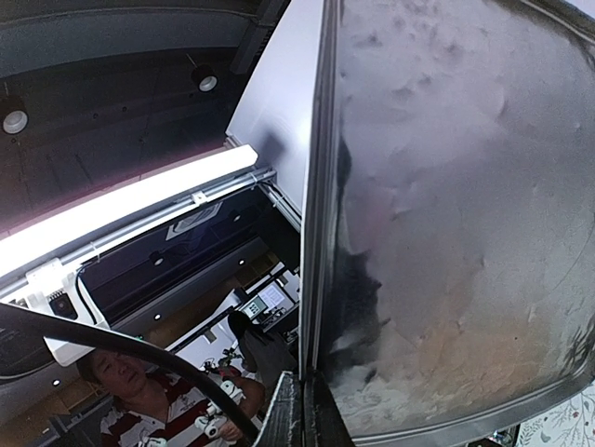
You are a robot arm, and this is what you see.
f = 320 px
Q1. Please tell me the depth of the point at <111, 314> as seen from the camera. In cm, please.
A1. 355.4 cm

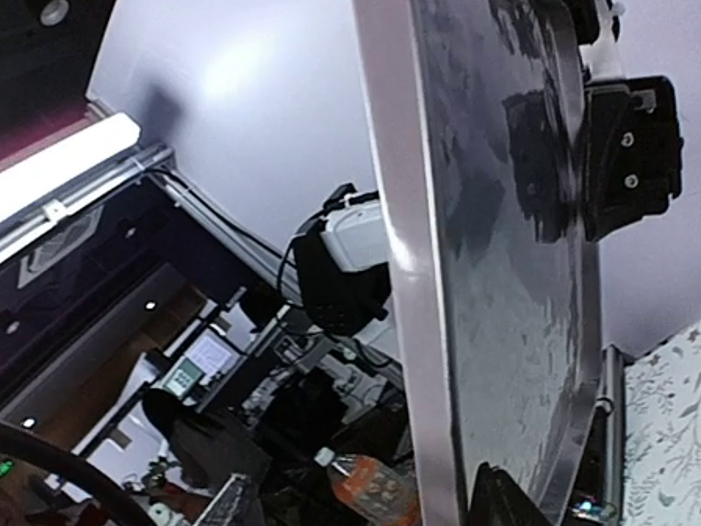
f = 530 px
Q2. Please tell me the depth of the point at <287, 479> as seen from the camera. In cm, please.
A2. 308.9 cm

